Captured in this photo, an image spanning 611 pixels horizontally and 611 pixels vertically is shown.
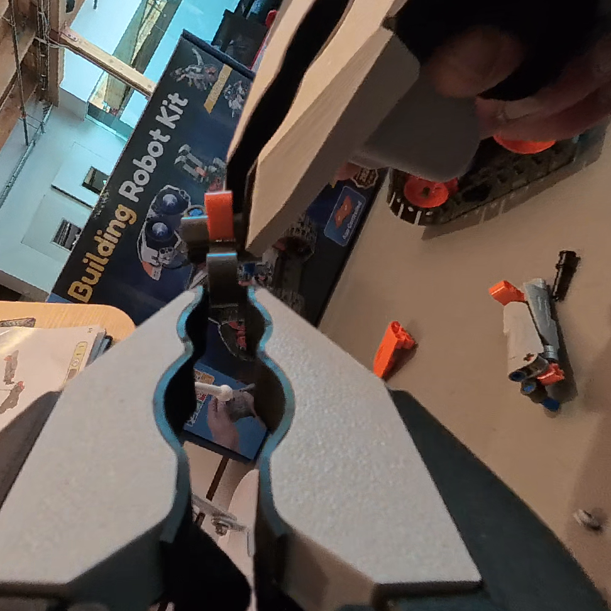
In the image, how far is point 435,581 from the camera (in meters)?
0.064

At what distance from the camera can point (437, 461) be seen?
0.083 meters

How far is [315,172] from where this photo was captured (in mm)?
139

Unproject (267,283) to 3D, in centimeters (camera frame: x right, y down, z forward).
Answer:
(-3.8, -1.6, 46.4)

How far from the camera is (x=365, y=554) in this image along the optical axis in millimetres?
66

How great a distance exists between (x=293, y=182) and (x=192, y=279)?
314 mm

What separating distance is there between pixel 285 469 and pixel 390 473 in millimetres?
16

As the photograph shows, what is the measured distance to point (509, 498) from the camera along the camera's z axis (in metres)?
0.078

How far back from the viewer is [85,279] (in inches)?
15.86

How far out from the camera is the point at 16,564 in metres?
0.057

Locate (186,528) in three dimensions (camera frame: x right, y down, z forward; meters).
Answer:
(-0.018, 0.034, 0.072)

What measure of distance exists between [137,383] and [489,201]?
0.314m

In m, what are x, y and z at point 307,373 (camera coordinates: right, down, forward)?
(0.000, 0.014, 0.100)

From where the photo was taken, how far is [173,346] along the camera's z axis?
0.103 m

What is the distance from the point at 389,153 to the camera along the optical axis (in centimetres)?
15.2
